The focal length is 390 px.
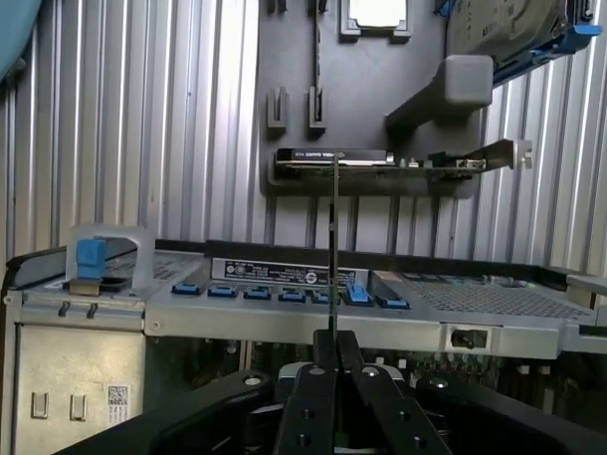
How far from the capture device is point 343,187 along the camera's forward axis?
0.36m

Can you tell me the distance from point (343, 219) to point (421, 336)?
181 millimetres

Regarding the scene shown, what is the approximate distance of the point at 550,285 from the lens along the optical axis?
34.4cm

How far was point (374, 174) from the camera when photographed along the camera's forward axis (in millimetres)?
323

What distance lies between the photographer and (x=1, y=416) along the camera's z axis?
0.664 feet

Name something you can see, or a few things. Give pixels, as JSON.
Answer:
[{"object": "ram", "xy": [333, 255]}]

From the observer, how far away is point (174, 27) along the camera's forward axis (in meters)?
0.35

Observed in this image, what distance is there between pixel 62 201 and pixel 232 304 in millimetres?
241

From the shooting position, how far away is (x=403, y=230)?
0.38 metres

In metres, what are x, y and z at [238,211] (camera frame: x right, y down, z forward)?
(-0.061, -0.015, 0.369)

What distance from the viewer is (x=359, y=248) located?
37.8 cm

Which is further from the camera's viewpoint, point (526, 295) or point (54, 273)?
point (526, 295)

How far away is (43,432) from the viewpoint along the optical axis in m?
0.20

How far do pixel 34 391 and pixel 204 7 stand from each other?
1.079 feet

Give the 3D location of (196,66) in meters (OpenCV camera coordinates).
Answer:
(-0.098, -0.148, 0.357)

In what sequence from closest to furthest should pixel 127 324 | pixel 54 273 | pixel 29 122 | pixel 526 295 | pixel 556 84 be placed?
1. pixel 127 324
2. pixel 54 273
3. pixel 526 295
4. pixel 29 122
5. pixel 556 84

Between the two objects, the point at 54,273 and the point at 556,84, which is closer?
the point at 54,273

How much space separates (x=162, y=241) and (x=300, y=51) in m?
0.21
